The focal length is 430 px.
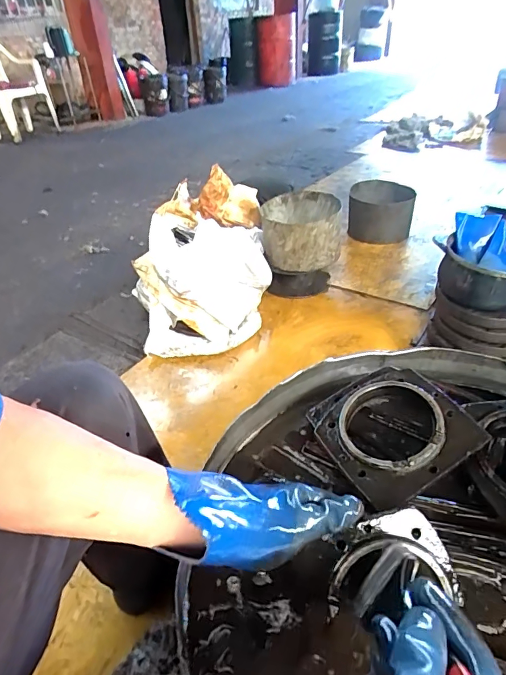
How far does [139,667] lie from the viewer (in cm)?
65.7

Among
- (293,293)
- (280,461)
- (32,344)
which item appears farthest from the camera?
(293,293)

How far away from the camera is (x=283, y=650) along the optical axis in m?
0.40

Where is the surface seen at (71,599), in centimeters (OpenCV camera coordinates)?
(-33.7, 48.5, 80.2)

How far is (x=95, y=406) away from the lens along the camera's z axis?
46.4 cm

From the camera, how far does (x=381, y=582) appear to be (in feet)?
1.26

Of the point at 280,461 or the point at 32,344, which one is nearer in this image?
the point at 280,461

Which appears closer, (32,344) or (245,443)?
(245,443)

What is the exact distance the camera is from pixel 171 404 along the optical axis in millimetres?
1226

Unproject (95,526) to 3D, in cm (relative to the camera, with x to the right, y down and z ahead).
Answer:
(-13.6, 16.2, 37.2)

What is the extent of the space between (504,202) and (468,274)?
140.8 cm

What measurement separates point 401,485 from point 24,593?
38.1cm

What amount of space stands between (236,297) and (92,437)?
3.475 feet

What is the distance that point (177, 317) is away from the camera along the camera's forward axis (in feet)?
4.66

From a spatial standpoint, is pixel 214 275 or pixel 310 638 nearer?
pixel 310 638

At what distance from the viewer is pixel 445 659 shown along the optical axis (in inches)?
10.48

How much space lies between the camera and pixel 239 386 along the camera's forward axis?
1.25 meters

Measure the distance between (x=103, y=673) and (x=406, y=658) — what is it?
661 millimetres

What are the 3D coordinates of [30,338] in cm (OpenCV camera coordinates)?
(-77.7, 0.5, 151.2)

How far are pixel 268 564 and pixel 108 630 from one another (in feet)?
1.68

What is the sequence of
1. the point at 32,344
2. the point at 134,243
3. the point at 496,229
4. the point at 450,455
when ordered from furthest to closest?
the point at 134,243 → the point at 32,344 → the point at 496,229 → the point at 450,455

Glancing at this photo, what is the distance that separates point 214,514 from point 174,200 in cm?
136.2

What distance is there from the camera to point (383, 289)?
1.62 m
